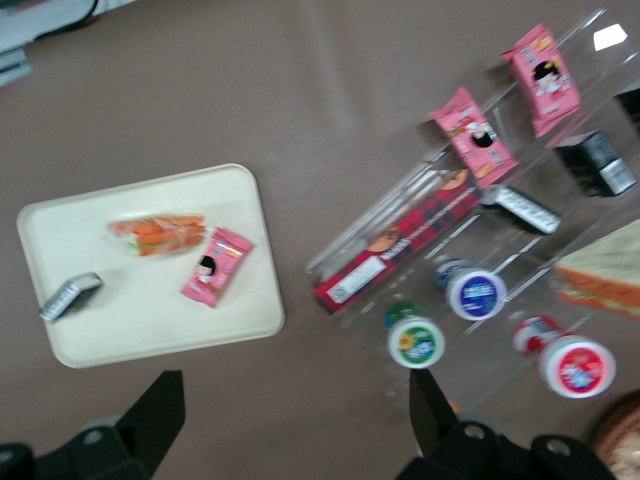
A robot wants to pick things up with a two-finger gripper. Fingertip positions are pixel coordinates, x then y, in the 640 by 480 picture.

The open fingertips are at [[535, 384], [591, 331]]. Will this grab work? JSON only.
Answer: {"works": true}

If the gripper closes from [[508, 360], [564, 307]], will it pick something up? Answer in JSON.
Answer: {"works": false, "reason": "slips"}

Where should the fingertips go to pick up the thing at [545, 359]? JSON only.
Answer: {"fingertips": [[536, 387], [589, 326]]}

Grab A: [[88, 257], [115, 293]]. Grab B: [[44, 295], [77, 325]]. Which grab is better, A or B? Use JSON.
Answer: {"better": "B", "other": "misses"}

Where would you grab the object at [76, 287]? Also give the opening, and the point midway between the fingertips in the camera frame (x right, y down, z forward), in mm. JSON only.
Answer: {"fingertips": [[57, 276], [88, 314]], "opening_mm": 72, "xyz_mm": [-378, 83, 575]}

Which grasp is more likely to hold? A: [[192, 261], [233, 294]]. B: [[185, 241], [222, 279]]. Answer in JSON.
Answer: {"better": "A", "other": "finger_hits_object"}

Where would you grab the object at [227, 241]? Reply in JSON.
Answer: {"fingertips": [[200, 254], [239, 278]]}

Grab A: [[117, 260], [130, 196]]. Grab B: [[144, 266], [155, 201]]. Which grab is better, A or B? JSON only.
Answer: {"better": "B", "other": "misses"}

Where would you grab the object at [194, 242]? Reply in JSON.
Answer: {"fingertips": [[160, 209], [163, 260]]}

